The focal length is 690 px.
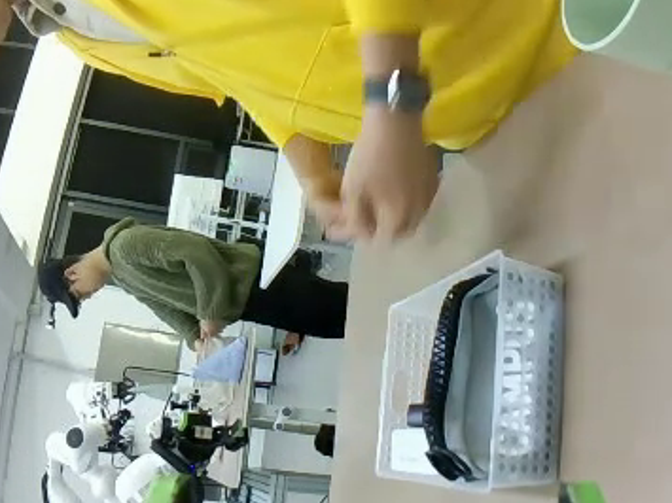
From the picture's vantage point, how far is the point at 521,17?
64.7 centimetres

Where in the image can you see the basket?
(481,275)

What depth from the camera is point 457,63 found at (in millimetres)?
662

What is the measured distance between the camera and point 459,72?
668 millimetres

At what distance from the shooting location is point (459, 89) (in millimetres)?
673
